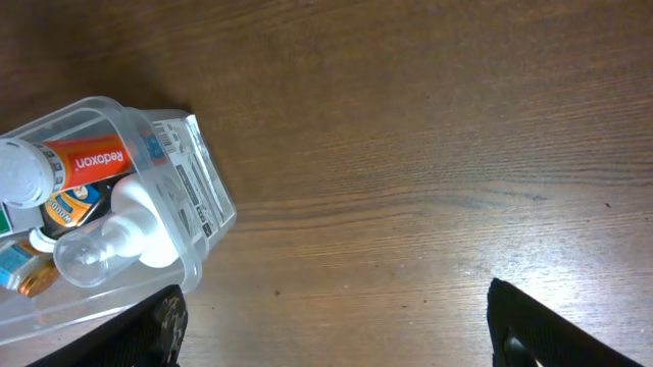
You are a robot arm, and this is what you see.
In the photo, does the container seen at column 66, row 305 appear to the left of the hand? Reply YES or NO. YES.
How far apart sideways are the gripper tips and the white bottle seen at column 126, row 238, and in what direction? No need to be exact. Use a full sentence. For the fingers to line up with the white bottle seen at column 126, row 238, the hand should shift 11 centimeters to the left.
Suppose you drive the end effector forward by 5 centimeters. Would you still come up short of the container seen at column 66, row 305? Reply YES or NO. YES.
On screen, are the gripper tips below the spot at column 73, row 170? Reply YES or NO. YES.
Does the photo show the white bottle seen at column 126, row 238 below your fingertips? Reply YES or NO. NO.
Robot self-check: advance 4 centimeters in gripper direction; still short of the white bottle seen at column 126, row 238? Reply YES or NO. YES.
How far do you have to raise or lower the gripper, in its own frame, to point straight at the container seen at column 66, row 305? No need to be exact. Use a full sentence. Seen from the wrist camera, the container seen at column 66, row 305 sits off the gripper axis vertically, at 13 centimeters down.
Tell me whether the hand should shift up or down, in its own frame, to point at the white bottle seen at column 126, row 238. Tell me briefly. It's down in the gripper's frame.
